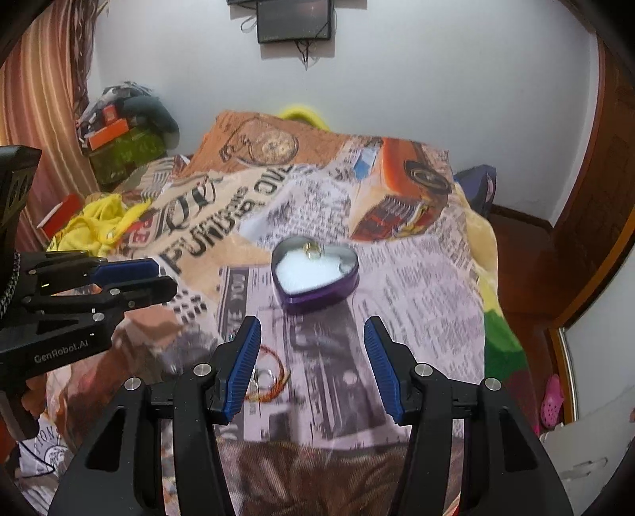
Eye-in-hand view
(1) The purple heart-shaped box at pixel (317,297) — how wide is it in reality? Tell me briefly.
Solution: 3.7 in, roughly.
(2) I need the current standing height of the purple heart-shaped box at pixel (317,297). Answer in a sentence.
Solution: It's 0.7 in tall.
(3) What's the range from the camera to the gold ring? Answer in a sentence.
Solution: I'd say 12.0 in.
